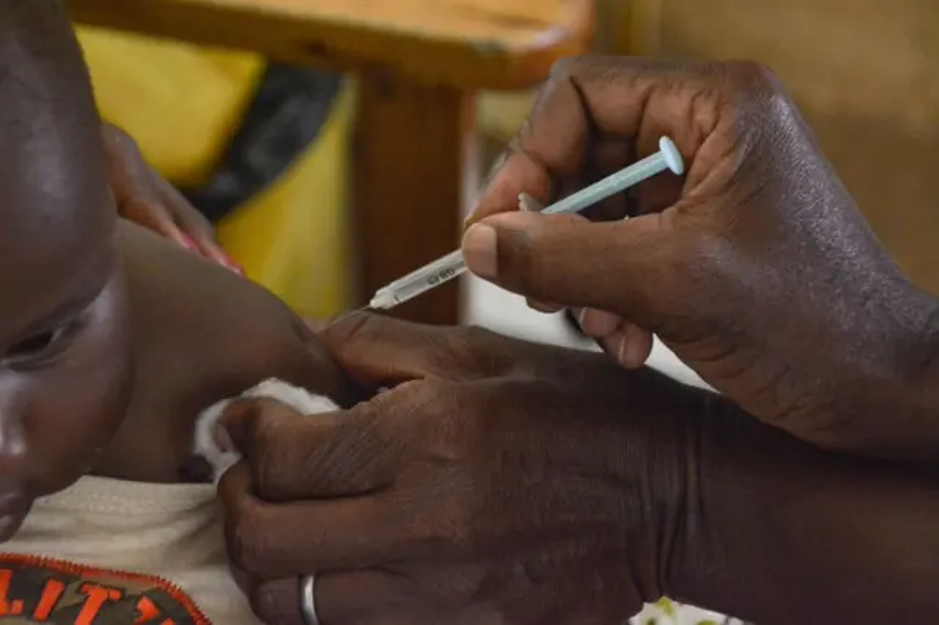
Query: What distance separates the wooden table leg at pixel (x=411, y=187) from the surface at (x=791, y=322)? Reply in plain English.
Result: That's roughly 0.48 meters.
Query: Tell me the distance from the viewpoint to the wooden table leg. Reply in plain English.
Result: Roughly 1.23 meters from the viewpoint.
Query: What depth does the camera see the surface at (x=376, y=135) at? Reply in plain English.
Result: Maybe 1.23 meters.
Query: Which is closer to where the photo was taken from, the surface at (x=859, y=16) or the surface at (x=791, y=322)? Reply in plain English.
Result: That would be the surface at (x=791, y=322).
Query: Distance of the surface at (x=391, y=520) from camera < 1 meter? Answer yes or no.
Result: Yes.
